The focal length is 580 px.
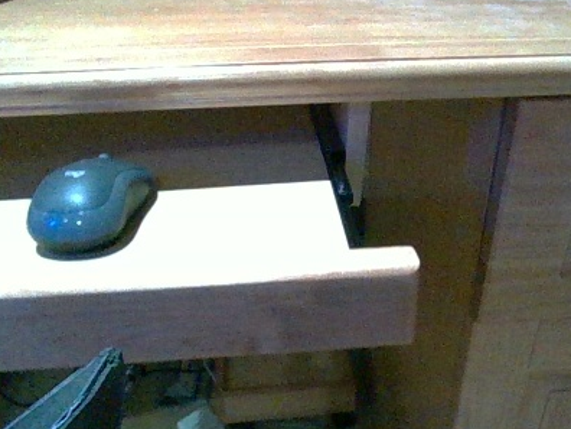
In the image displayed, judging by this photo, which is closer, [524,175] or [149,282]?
[149,282]

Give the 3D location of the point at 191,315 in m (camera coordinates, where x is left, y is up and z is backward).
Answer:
(0.041, -0.044, -0.252)

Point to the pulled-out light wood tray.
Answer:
[205, 267]

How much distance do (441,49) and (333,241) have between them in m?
0.164

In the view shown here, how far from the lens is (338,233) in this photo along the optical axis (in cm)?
31.5

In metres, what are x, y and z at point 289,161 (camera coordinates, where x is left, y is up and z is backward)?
(-0.003, 0.036, -0.398)

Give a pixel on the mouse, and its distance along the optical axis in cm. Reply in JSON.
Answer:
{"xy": [87, 200], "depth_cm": 29.0}

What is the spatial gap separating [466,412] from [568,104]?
0.299 metres

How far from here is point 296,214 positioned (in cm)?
33.6

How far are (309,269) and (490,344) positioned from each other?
0.979ft

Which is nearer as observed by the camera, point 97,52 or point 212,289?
point 212,289

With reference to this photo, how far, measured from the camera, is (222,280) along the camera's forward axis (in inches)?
9.79

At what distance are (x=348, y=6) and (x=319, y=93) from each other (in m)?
0.233

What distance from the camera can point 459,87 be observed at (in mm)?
360

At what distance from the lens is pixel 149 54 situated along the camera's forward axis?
39.8 cm

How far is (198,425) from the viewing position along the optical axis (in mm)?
1020

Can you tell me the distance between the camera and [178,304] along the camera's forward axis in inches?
9.83

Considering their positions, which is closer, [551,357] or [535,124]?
[535,124]

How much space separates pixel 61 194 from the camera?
29.0 centimetres
